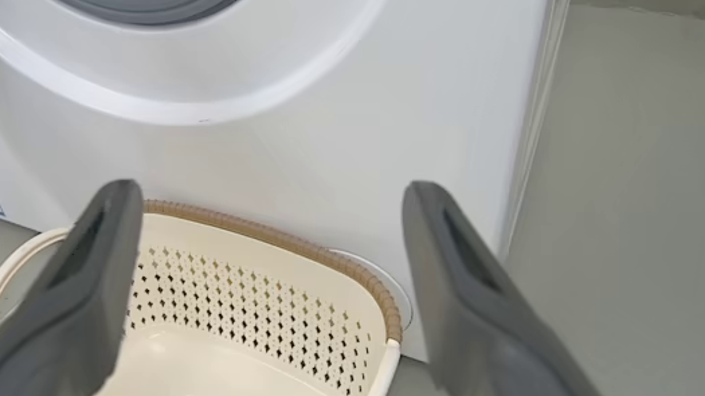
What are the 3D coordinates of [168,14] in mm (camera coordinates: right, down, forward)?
(-138, -137, 468)

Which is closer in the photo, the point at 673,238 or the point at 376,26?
the point at 376,26

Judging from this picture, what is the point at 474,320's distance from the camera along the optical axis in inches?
3.32

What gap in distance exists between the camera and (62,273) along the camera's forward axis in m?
0.085

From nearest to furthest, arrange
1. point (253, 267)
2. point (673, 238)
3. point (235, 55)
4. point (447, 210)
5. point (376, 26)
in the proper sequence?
point (447, 210) < point (376, 26) < point (235, 55) < point (253, 267) < point (673, 238)

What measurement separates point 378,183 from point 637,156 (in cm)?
50.2

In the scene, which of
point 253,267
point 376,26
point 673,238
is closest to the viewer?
point 376,26

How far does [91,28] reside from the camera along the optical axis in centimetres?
50.6

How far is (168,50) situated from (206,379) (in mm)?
306

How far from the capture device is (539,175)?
2.722 feet

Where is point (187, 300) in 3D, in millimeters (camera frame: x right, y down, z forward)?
(-161, 98, 625)

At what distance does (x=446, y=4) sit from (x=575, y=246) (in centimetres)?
43.8

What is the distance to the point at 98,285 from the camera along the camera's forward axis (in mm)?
81

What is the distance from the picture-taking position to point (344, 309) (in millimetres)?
544

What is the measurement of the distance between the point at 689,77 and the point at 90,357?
1.059 metres

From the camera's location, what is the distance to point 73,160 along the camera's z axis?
594 mm

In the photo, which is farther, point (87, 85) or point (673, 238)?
point (673, 238)

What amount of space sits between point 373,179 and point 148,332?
307 mm

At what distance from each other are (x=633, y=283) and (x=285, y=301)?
0.358 m

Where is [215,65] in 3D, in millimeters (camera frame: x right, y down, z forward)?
(-105, -101, 485)

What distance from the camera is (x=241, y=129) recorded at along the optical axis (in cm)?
49.2

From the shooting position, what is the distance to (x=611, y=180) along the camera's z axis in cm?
82.5

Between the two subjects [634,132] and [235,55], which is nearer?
[235,55]
